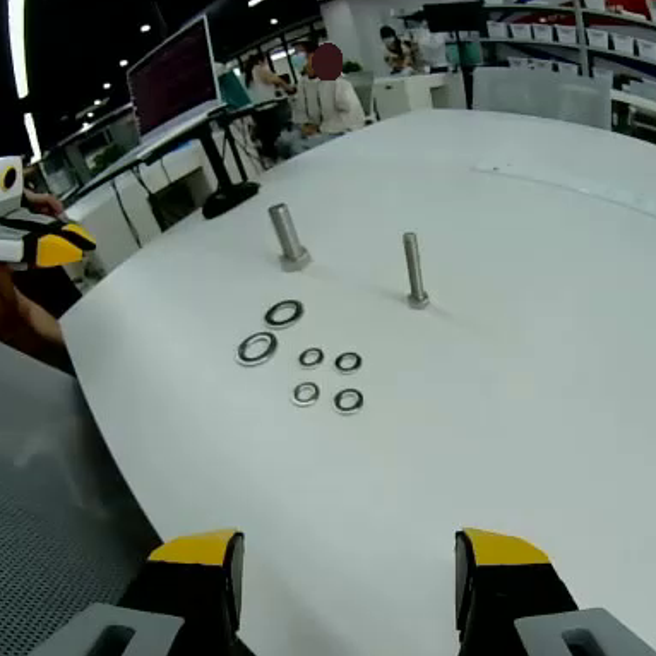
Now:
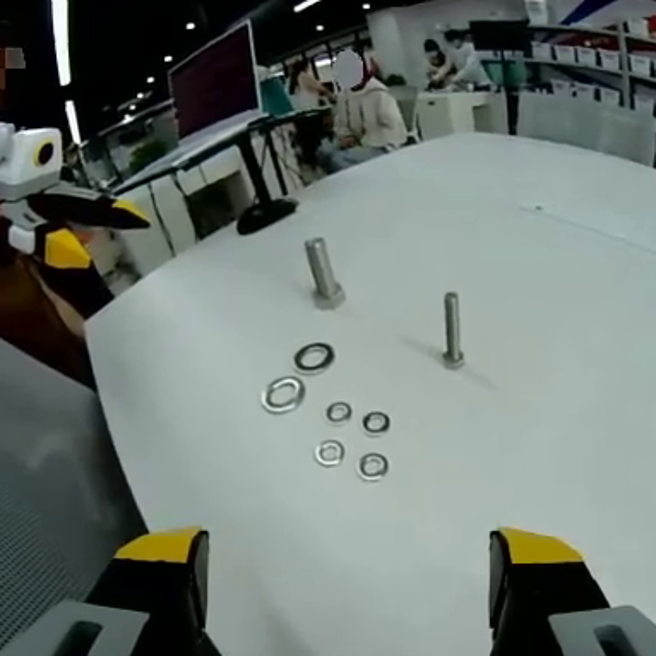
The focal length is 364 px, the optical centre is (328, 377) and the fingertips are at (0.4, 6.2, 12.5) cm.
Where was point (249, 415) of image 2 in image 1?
[225, 372]
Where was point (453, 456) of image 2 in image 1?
[424, 389]
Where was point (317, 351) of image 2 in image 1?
[287, 308]
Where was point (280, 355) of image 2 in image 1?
[251, 316]
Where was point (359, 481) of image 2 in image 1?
[335, 416]
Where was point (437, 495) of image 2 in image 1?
[412, 427]
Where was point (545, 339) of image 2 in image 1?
[508, 281]
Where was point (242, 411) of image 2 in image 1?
[218, 370]
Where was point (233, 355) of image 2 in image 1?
[206, 322]
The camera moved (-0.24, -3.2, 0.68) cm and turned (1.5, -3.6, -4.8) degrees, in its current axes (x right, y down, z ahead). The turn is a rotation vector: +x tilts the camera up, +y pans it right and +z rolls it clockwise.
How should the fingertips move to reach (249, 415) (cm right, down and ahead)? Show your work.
Match in image 1: (225, 372)
Lens distortion: small
With the camera's turn undone = (225, 372) rotated by (-1.5, 3.6, 4.8) degrees = (250, 374)
Parallax in y = 374 - 415 = -41 px
Pixels from centre = 374 - 377 = -3 px
Depth = (focal length * move down - pixels from centre * move ahead) / parallax = (364 * (-3.2) - (-3) * 0.68) / (-41) = (-1164.8 - (-2.04)) / (-41) = -1162.76 / (-41) = 28.4 cm
Right of the camera ~ -6.3 cm
Down from the camera ~ 3.0 cm
Offset = (right, down, depth) - fingertips = (-6.3, 3.0, 28.4) - (0.4, 6.2, 12.5) = (-6.7, -3.2, 15.9) cm
If I closed now, would that point be between the fingertips? no
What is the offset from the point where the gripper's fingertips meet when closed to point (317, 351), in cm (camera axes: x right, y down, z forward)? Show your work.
Match in image 1: (287, 308)
Lens distortion: small
With the camera's turn undone = (287, 308) rotated by (-1.5, 3.6, 4.8) degrees = (316, 316)
Parallax in y = 316 - 351 = -35 px
Pixels from centre = 316 - 377 = -61 px
Depth = (focal length * move down - pixels from centre * move ahead) / parallax = (364 * (-3.2) - (-61) * 0.68) / (-35) = (-1164.8 - (-41.48)) / (-35) = -1123.32 / (-35) = 32.1 cm
Right of the camera = (x - centre x) * depth / focal length = (317 - 328) * 32.1 / 364 = -1.0 cm
Down from the camera = (y - centre y) * depth / focal length = (351 - 377) * 32.1 / 364 = -2.3 cm
Offset = (right, down, depth) - fingertips = (-1.0, -2.3, 32.1) - (0.4, 6.2, 12.5) = (-1.4, -8.5, 19.6) cm
If I closed now, would that point be between the fingertips? no
